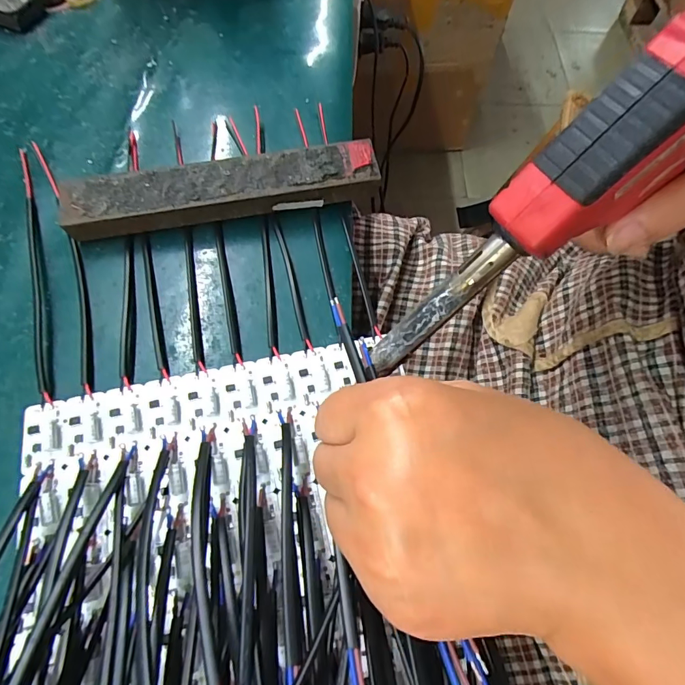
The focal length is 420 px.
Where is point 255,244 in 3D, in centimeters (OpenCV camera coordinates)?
(-5.5, -6.2, 26.5)

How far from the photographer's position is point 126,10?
35.9 centimetres

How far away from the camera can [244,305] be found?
0.807 feet

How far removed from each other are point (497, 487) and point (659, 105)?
128mm

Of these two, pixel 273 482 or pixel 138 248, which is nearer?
pixel 273 482

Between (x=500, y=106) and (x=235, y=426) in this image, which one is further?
(x=500, y=106)

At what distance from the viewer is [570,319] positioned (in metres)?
0.271

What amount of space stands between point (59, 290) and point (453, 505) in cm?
25.0

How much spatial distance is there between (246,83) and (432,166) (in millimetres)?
1059

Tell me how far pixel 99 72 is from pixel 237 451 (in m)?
0.320

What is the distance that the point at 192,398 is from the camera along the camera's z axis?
220mm

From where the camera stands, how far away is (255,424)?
216 millimetres

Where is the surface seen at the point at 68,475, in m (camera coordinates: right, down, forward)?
(-0.133, 0.065, 0.204)

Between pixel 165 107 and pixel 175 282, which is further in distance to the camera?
pixel 165 107

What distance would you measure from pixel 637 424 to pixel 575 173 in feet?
0.482

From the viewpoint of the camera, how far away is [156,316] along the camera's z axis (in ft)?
0.797

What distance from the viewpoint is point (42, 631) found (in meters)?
0.147

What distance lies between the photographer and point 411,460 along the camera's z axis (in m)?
0.117

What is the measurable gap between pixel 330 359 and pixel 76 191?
0.181 m

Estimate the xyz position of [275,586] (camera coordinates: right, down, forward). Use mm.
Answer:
(-29, 107, 184)

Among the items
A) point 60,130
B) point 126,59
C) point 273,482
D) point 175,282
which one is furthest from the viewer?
point 126,59

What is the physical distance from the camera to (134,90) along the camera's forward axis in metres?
0.316

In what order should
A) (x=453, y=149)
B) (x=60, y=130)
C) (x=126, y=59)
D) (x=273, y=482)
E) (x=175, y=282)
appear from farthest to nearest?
(x=453, y=149), (x=126, y=59), (x=60, y=130), (x=175, y=282), (x=273, y=482)
